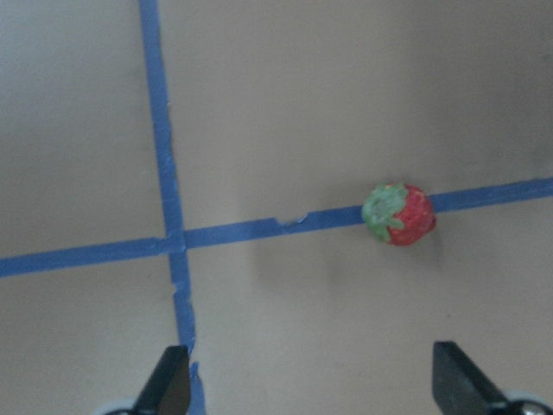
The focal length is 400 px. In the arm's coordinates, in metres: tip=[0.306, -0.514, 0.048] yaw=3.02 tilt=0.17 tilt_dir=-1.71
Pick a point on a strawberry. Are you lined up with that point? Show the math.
Strawberry: pixel (396, 212)
Going straight down, the gripper lands at: (301, 325)
Error right in the picture ≈ 0.043 m
Error up in the picture ≈ 0.057 m
Picture right, in the arm's axes = (cos(yaw), sin(yaw)) = (cos(3.02), sin(3.02)) = (-0.993, 0.121)
Picture up, in the arm's axes = (-sin(yaw), cos(yaw)) = (-0.121, -0.993)
Move = error right × picture right + error up × picture up = 0.043 × (-0.993, 0.121) + 0.057 × (-0.121, -0.993) = (-0.050, -0.051) m
Goal = tip + move = (0.306, -0.514) + (-0.050, -0.051) = (0.256, -0.565) m
Distance to move = √((-0.050)² + (-0.051)²) = 0.071 m
Lined up (within 0.02 m)? 0.071 ≥ 0.02, so no
